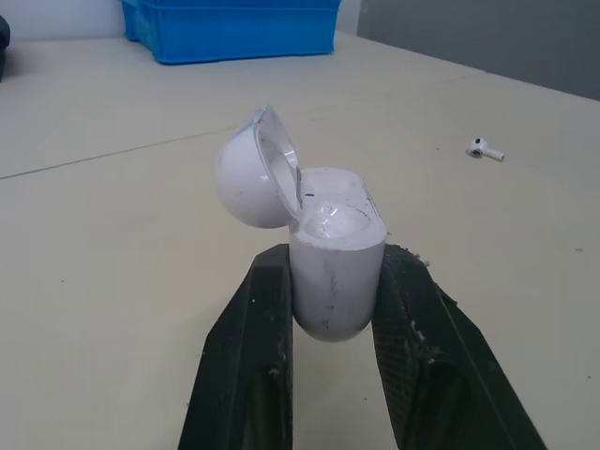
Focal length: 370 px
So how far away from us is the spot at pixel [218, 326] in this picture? Estimated at 2.6 in.
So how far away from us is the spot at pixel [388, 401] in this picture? Estimated at 2.9 in.
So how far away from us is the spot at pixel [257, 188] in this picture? Estimated at 2.8 in.
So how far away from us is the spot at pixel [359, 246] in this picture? Estimated at 2.8 in.
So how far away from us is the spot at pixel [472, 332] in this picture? Estimated at 2.5 in.
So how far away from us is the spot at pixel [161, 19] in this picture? Estimated at 17.8 in.
